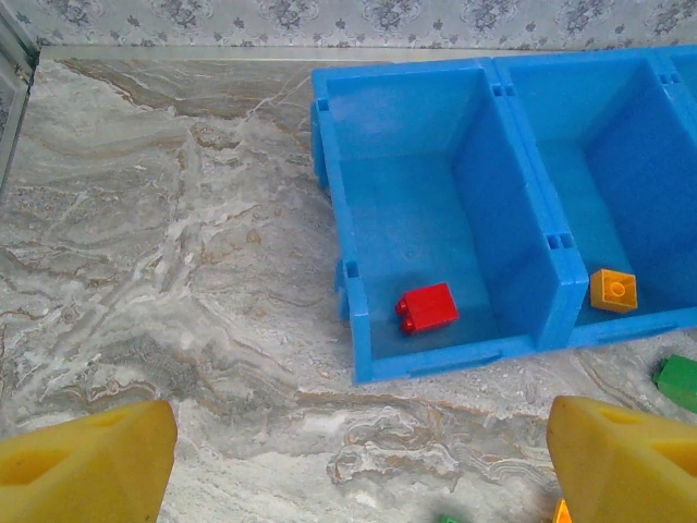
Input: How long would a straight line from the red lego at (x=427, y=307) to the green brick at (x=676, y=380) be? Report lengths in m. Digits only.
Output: 0.224
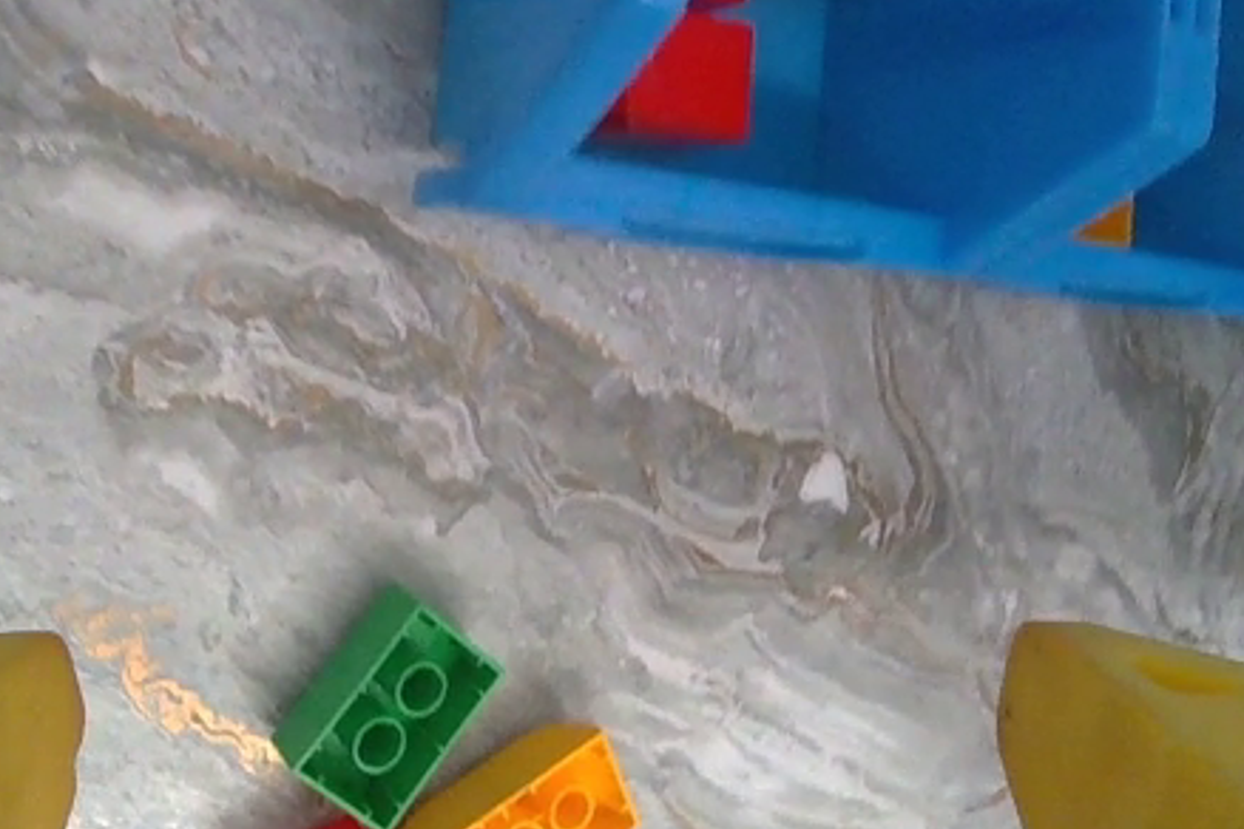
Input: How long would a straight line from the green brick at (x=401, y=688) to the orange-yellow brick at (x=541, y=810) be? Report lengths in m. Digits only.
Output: 0.052
